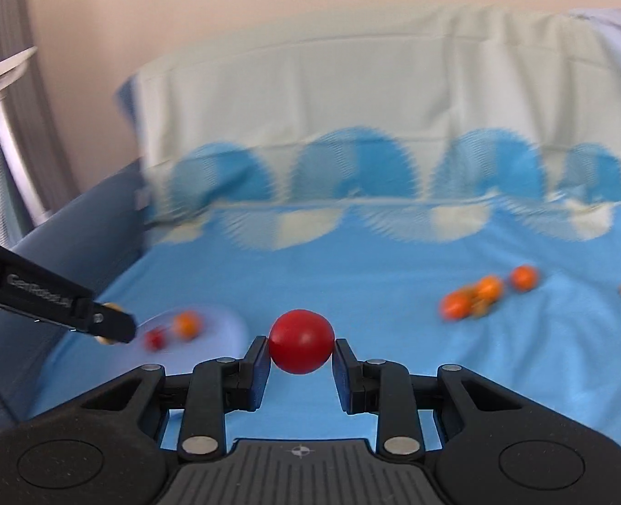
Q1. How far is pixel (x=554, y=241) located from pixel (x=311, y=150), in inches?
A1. 20.0 in

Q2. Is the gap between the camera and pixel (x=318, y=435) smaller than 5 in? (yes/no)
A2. no

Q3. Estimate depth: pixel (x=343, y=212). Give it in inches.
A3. 27.3 in

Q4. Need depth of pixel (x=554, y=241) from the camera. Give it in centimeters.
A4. 50.0 cm

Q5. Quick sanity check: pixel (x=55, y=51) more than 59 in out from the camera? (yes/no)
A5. no

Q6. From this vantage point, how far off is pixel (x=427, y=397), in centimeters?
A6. 8.7 cm

